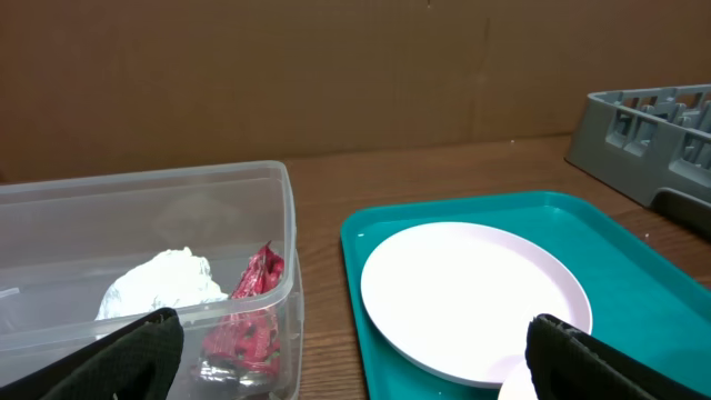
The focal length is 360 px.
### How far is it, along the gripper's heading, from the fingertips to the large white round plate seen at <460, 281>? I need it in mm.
Approximately 199 mm.

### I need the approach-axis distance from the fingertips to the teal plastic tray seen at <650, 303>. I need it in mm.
Roughly 170 mm ahead of the tips.

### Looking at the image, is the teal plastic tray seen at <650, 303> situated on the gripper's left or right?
That's right.

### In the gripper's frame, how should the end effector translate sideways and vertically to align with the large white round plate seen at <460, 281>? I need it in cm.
It's 9.7 cm to the right and 14.3 cm down.

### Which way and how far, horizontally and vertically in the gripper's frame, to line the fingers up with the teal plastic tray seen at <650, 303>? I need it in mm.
The alignment correction needed for the teal plastic tray seen at <650, 303> in the gripper's frame is 257 mm to the right and 145 mm down.

